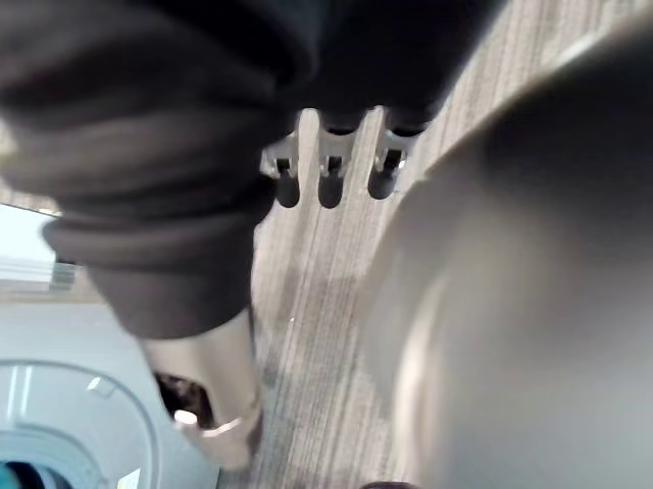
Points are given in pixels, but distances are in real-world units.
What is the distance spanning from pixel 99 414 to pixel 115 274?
39.6cm

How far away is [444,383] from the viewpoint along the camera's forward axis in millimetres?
165

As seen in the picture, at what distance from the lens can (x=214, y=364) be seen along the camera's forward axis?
62mm

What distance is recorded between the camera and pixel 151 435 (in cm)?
41.4

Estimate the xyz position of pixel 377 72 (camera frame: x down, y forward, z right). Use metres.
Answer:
(-0.040, 0.067, 0.013)

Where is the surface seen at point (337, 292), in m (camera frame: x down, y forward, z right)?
(0.066, 0.559, 0.036)

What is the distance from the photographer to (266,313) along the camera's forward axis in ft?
1.967

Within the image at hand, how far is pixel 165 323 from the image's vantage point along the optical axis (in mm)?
55

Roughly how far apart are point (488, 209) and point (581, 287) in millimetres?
59

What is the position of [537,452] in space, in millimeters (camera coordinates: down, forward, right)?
(77, 120, 86)

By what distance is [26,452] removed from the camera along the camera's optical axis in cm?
27.7

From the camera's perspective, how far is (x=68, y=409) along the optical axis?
310 mm

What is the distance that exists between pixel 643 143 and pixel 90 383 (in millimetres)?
459

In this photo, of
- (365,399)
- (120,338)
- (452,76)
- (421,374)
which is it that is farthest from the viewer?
(365,399)

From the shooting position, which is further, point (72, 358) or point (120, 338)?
point (120, 338)

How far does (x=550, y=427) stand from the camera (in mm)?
117

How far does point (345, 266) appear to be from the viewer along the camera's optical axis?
1.839 feet

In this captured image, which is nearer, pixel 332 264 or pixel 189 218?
pixel 189 218

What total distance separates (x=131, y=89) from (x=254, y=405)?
0.067m

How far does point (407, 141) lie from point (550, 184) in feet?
0.242

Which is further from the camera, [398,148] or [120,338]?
[120,338]

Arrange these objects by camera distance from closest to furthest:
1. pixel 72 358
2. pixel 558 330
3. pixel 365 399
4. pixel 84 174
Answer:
pixel 84 174
pixel 558 330
pixel 72 358
pixel 365 399

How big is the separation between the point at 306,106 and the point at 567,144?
14.1cm
